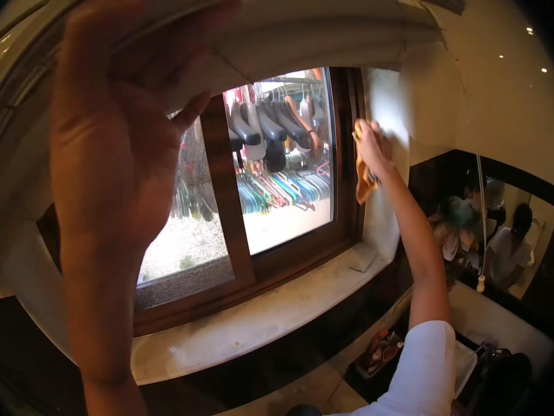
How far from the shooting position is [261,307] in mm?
425

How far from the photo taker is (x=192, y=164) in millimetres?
317

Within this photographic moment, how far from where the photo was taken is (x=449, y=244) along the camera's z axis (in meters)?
0.484

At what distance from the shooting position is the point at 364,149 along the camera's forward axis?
39.3 cm

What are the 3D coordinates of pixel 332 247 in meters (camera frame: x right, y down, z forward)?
(0.151, 0.106, 0.558)

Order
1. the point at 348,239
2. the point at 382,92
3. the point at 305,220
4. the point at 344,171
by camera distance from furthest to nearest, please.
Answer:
the point at 305,220, the point at 348,239, the point at 344,171, the point at 382,92

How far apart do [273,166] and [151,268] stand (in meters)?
0.321

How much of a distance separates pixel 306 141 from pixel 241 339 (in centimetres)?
45.6

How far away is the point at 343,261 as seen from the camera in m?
0.545

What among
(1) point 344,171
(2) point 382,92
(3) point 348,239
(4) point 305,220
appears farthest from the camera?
(4) point 305,220

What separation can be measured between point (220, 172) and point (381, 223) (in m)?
0.442

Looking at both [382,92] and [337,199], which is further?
[337,199]

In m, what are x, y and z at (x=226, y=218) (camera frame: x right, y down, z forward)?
(-0.089, 0.019, 0.365)

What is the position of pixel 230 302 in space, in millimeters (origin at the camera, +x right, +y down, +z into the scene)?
(-98, 206, 423)

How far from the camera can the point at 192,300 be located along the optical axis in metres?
0.381

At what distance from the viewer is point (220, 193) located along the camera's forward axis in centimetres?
34.6

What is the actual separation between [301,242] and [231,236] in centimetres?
19.9

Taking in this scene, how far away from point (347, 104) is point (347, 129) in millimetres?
63

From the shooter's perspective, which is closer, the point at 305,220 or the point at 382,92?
the point at 382,92

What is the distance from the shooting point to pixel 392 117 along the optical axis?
1.313 ft

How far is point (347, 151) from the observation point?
1.623 ft

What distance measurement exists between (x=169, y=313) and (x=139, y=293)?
3.08 inches

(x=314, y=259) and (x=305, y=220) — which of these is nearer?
(x=314, y=259)
